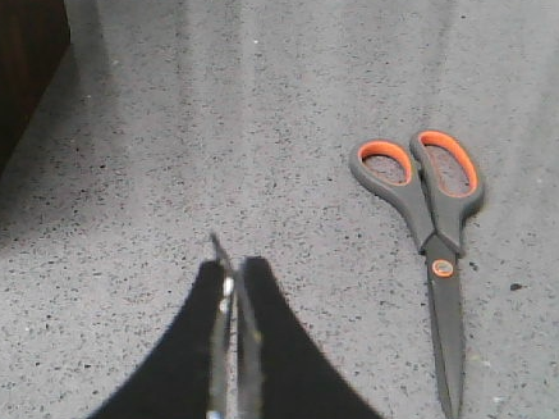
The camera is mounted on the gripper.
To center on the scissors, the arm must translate right.
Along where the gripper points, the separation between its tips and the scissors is 220 mm.
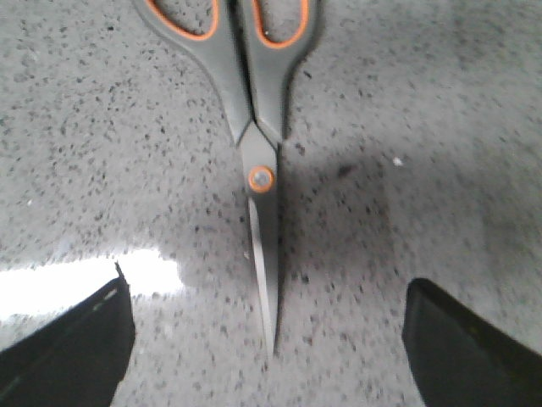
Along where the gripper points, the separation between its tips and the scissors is 84 mm.
